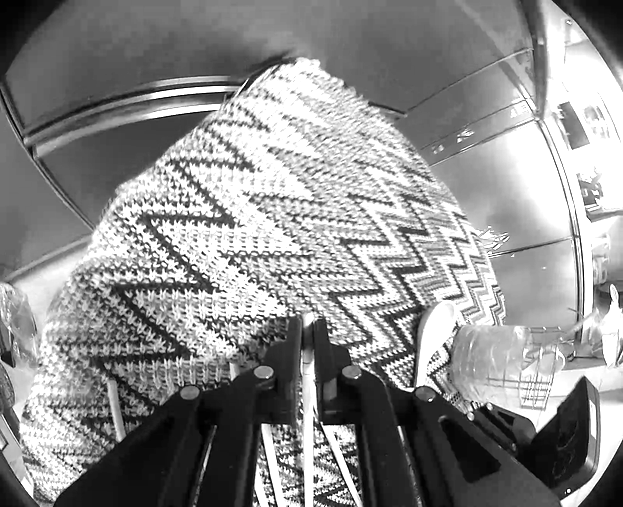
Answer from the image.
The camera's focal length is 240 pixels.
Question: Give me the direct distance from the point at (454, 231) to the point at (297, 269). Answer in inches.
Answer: 8.9 in

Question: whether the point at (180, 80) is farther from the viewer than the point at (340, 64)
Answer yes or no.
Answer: No

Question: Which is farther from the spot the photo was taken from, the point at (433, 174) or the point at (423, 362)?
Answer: The point at (433, 174)

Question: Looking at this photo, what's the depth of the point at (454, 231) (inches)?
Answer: 10.2 in

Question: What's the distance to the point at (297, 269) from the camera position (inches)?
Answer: 5.7 in

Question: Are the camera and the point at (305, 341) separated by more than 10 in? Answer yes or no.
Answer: No

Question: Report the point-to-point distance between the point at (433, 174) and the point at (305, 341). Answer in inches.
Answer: 10.2 in

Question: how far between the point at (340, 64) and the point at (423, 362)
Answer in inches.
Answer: 12.9 in

